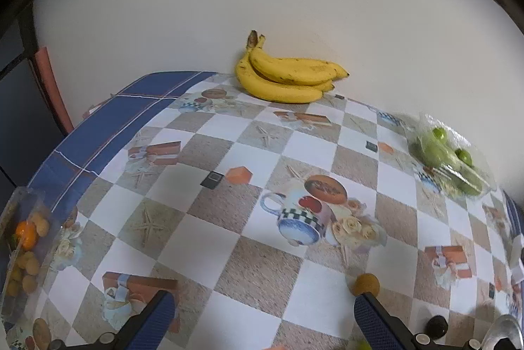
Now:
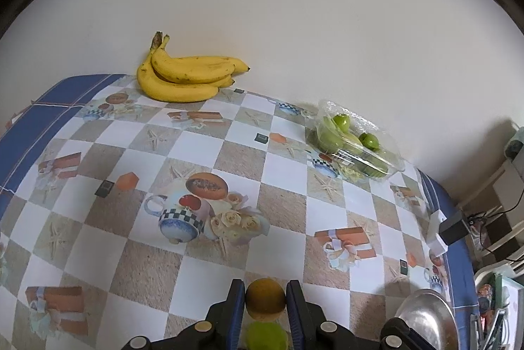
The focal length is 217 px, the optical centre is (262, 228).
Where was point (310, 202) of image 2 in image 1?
[420, 216]
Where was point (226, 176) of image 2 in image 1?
[344, 181]
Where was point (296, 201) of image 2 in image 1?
[408, 214]
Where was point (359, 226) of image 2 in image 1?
[459, 244]
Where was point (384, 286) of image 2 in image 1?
[475, 308]
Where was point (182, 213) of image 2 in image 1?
[303, 214]
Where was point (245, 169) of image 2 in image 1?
[361, 176]
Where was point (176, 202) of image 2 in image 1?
[296, 202]
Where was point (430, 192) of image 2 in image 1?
[513, 214]
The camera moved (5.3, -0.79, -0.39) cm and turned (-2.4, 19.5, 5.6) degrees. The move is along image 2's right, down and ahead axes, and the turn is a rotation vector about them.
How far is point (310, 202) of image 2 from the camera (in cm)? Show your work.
Match in image 1: (420, 216)
Lens distortion: too large to triangulate
Depth by eye ≈ 29.7 cm
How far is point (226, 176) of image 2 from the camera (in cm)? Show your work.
Match in image 1: (344, 181)
Lens distortion: too large to triangulate
Depth by eye ≈ 27.6 cm
